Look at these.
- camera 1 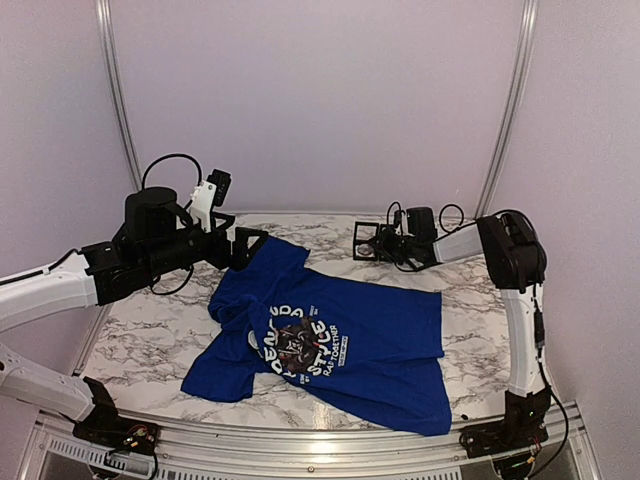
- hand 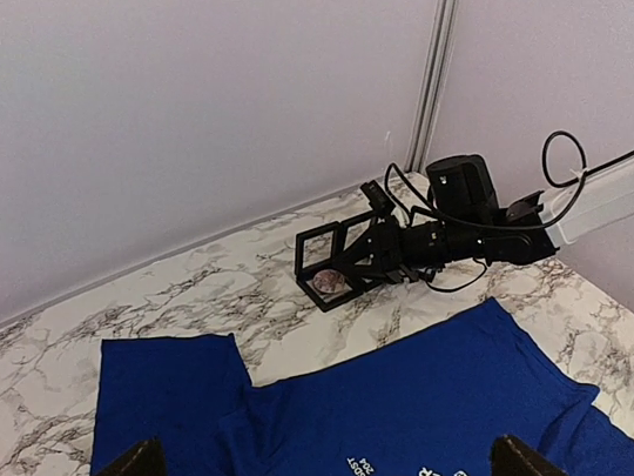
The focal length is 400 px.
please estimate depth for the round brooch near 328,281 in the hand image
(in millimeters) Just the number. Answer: 548
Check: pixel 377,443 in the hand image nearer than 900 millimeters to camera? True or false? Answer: True.
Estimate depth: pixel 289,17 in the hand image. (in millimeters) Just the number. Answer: 536
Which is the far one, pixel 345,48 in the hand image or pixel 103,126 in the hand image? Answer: pixel 345,48 in the hand image
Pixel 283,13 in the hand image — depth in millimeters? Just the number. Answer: 528
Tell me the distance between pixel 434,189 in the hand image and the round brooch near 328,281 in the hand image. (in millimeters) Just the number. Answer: 198
